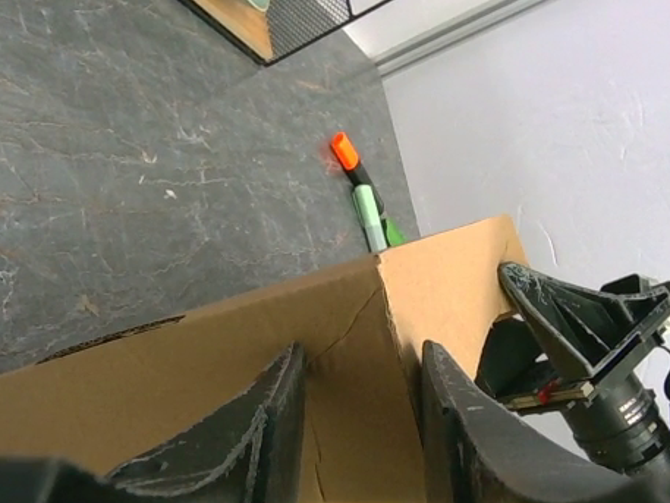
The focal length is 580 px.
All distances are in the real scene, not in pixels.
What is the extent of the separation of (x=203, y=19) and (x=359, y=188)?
233mm

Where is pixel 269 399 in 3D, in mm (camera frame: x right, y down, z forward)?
(-12, 28, 106)

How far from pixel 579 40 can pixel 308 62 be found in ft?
1.341

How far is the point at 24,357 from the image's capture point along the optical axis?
0.246m

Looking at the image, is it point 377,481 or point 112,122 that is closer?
point 377,481

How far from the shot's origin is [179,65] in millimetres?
419

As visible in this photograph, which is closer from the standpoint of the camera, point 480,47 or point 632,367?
point 632,367

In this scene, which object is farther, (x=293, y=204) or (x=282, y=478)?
(x=293, y=204)

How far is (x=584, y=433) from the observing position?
14.38 inches

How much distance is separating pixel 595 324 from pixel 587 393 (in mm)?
45

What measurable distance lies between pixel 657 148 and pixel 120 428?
753 millimetres

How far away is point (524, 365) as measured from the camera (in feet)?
1.316

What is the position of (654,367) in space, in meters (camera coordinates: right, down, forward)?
(0.398, 0.144, 0.683)

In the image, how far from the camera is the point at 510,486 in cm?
6.2

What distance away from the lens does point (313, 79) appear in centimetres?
63.7

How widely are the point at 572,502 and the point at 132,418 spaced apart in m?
0.155

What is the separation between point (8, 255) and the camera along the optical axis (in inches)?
10.05

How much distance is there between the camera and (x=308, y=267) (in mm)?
494

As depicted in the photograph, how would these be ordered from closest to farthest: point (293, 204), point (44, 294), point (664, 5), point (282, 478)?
1. point (282, 478)
2. point (44, 294)
3. point (293, 204)
4. point (664, 5)

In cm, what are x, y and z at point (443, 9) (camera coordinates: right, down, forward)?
(15.8, -34.8, 84.2)

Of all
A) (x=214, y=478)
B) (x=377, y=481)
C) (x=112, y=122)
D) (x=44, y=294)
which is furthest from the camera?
(x=112, y=122)

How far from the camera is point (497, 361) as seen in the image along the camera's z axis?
392 mm
